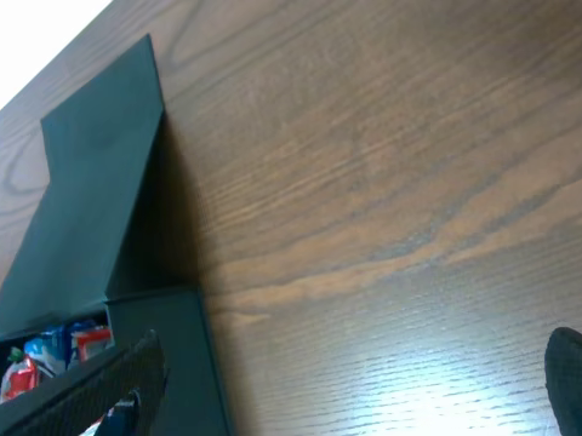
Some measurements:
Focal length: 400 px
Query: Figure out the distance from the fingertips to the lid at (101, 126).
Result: about 42.1 centimeters
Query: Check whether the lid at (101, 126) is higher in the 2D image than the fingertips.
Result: yes
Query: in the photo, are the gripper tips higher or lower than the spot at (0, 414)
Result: higher
